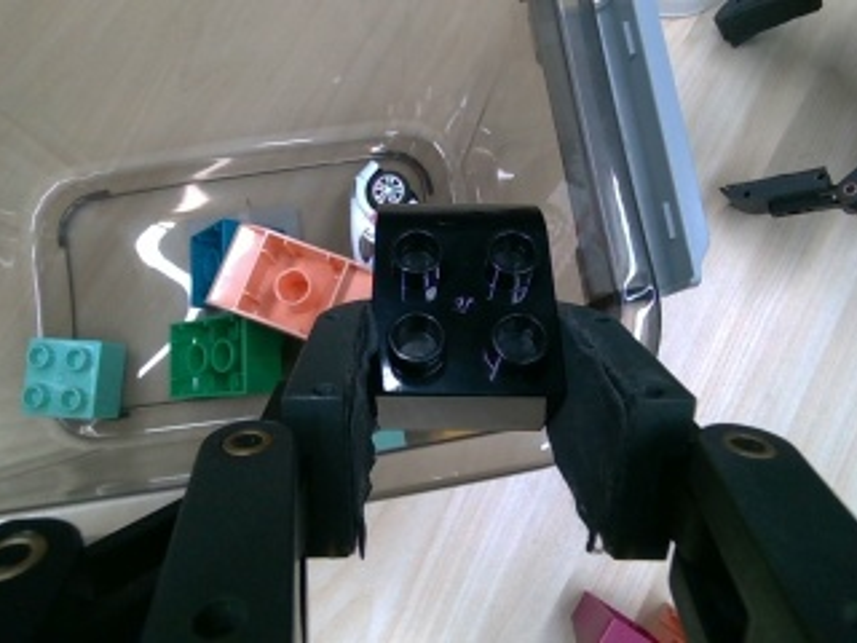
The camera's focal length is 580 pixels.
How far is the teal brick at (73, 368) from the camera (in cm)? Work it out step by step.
Real span ≈ 3.1 cm
Opposite edges: (70, 419), (76, 341)
Span in pixels = √((76 − 70)² + (419 − 341)²) = 78 px
Distance from the camera = focal length × real span / span in pixels = 580 × 3.1 / 78 = 23.1 cm
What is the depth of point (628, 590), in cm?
25.0
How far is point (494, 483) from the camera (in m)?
0.255
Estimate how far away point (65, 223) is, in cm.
26.5
